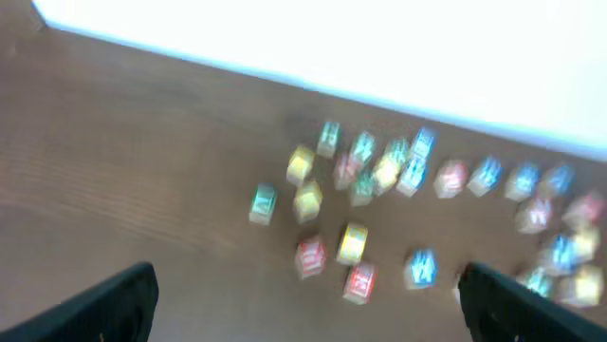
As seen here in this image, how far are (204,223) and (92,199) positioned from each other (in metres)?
0.166

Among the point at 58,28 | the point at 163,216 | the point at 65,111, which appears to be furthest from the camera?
the point at 58,28

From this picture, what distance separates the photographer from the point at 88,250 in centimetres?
40.7

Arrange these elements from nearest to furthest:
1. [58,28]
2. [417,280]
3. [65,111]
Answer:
[417,280] → [65,111] → [58,28]

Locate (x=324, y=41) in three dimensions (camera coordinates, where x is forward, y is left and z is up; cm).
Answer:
(49.9, -3.1, 21.1)

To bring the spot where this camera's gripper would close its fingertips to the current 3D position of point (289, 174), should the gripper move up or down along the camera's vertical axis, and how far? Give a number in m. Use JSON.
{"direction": "up", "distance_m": 0.029}

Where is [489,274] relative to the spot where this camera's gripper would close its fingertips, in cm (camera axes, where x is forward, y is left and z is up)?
(-1.3, -5.0, 0.6)

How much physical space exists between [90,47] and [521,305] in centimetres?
74.6

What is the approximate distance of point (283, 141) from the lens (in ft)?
1.739

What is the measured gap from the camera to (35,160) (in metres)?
0.462

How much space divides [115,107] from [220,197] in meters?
0.255

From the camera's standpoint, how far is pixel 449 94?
0.539 metres

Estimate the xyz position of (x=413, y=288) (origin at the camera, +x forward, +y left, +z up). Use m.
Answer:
(0.432, -0.152, -0.164)

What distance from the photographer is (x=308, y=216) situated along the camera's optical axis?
0.466m

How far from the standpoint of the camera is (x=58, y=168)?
0.459 meters

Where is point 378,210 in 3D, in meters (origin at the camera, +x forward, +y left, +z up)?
(0.486, -0.115, -0.061)

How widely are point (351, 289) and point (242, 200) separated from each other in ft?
0.663

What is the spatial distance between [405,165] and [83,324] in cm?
48.1

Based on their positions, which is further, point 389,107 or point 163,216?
point 389,107

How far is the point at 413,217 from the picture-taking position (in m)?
0.487

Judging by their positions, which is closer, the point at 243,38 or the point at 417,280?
the point at 417,280

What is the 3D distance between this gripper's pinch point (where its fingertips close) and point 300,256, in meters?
0.325

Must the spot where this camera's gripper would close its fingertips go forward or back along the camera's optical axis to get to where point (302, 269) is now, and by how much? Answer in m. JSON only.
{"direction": "forward", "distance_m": 0.314}

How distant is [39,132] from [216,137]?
0.276 meters

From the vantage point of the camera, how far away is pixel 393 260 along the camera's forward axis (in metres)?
0.449

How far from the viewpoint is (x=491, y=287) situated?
8.0cm

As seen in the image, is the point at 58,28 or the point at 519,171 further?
the point at 58,28
